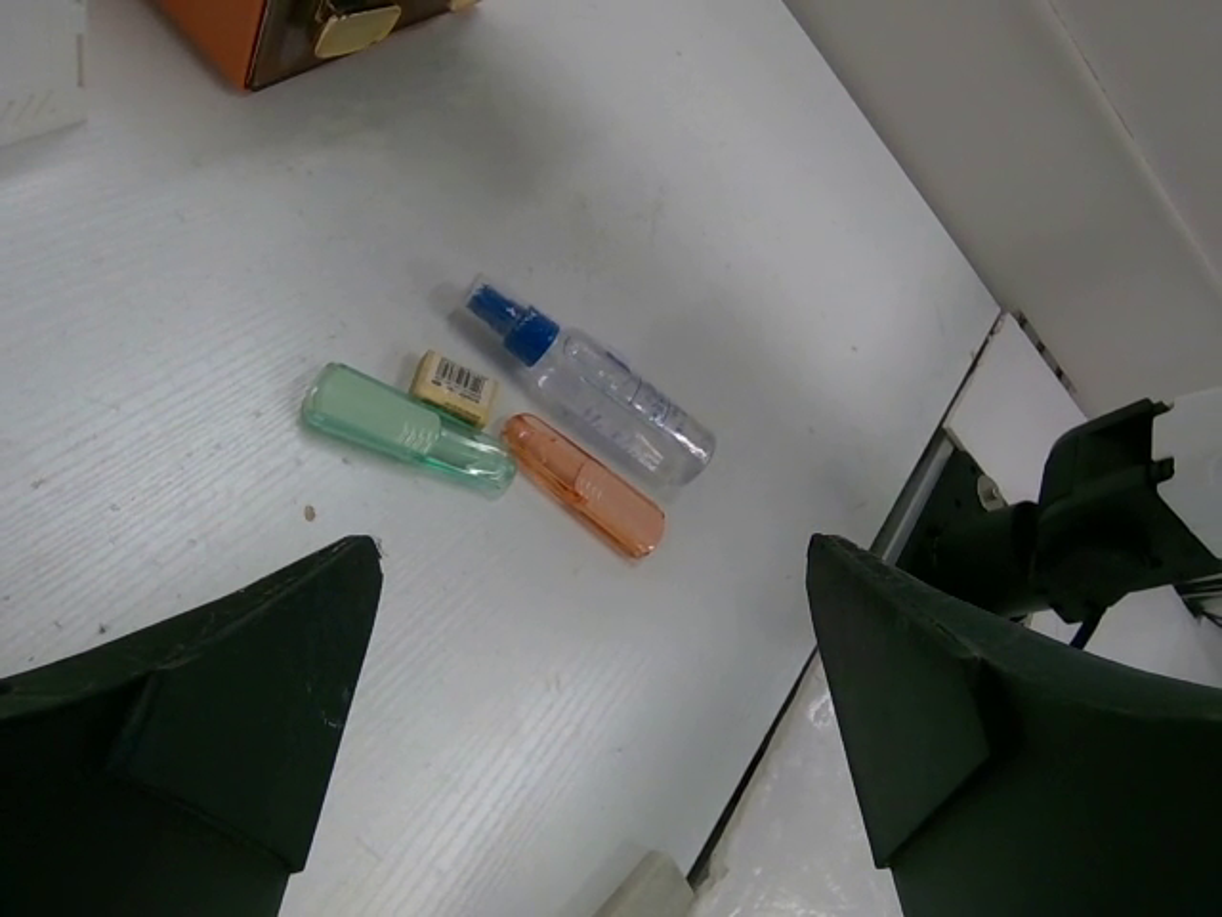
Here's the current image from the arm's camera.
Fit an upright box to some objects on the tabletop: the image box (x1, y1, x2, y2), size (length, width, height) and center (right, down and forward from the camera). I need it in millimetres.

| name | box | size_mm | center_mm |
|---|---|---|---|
| clear spray bottle | [468, 277, 716, 487] | [128, 27, 29] | [-12, -31, 337] |

